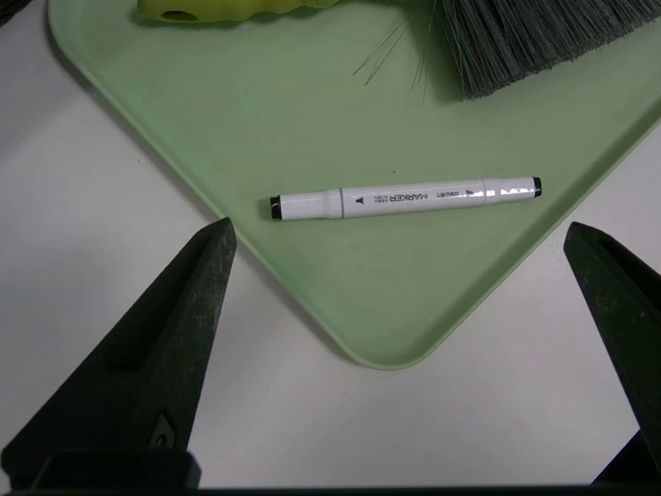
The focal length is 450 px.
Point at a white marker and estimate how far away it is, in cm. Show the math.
Pixel: (378, 200)
Opposite edges: (270, 208), (541, 189)
Apparent span = sqrt((541 - 270)^2 + (208 - 189)^2) = 272 px
Real span: about 15.0 cm
Distance from the camera = focal length * real span / apparent span = 450 * 15.0 / 272 = 24.8 cm
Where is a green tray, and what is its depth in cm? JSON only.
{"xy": [240, 95], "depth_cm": 23.8}
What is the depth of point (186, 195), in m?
0.237
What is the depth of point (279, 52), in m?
0.242
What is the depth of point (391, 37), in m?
0.252
